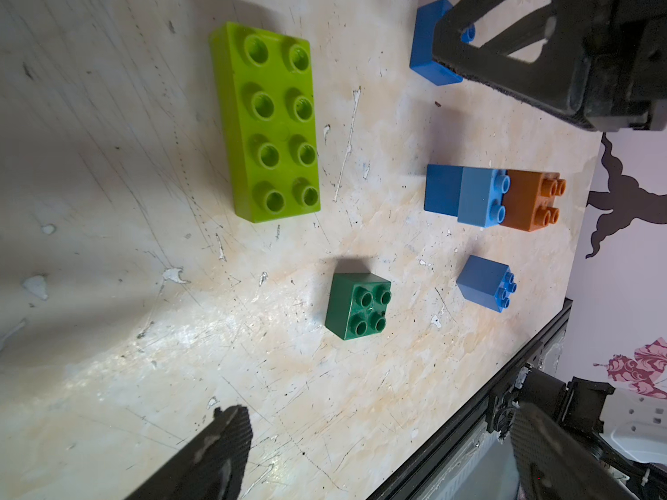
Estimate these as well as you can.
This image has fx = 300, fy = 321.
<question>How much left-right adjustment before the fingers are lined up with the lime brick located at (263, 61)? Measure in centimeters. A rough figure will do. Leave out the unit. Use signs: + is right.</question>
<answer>-4</answer>
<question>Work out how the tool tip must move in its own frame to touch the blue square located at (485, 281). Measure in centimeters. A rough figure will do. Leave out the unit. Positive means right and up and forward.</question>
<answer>[+10, -5, +17]</answer>
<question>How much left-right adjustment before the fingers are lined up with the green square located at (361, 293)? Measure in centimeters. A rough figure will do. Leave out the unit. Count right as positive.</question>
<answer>-1</answer>
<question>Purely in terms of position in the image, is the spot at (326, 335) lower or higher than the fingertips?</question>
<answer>higher</answer>
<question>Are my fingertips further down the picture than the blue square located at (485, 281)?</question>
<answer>yes</answer>
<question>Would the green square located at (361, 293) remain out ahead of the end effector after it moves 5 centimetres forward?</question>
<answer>yes</answer>
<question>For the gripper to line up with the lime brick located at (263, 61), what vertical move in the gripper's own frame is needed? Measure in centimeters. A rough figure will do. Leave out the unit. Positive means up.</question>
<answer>+10</answer>
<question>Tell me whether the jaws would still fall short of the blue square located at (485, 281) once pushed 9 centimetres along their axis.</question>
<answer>yes</answer>
